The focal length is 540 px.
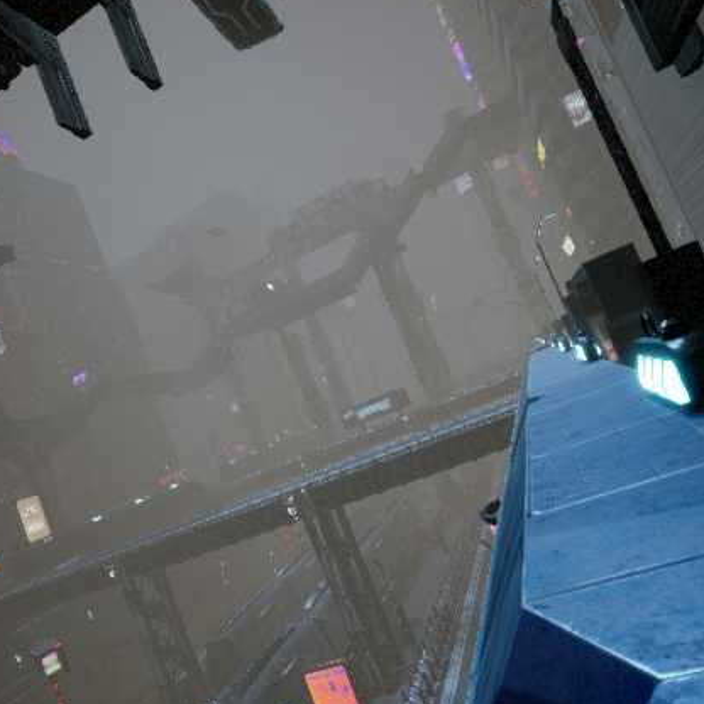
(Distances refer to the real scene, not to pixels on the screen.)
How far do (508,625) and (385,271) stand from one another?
219 ft

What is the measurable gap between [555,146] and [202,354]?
47.9 meters

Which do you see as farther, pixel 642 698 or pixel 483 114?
pixel 483 114

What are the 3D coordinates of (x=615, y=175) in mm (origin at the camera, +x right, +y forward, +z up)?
(21661, 44668, 14522)

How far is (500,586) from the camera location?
2819 mm

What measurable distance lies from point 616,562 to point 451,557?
4387 cm

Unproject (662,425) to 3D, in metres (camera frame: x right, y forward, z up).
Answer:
(1.77, 3.07, -0.42)

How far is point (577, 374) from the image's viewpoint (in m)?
7.60

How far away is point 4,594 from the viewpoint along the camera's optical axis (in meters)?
35.8

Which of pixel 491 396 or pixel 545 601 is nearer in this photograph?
pixel 545 601

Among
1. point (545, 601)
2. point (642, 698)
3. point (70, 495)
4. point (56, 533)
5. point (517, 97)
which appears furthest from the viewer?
point (70, 495)

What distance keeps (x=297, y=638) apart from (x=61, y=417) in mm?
33309

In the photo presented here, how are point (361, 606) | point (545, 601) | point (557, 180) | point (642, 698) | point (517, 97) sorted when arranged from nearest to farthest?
point (642, 698) < point (545, 601) < point (361, 606) < point (557, 180) < point (517, 97)

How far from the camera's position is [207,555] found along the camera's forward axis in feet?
197

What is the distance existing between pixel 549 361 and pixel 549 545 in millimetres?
12189

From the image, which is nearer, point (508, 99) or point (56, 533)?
point (56, 533)

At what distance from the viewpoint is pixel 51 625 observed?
41.7 meters

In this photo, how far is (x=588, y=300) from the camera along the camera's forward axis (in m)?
16.0

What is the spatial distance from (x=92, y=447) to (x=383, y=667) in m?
48.5

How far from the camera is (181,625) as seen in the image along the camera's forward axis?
1403 inches

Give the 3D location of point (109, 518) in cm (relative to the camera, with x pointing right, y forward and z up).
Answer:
(-2303, 5127, -1585)

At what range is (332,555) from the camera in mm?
29361

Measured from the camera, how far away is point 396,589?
41.1 metres
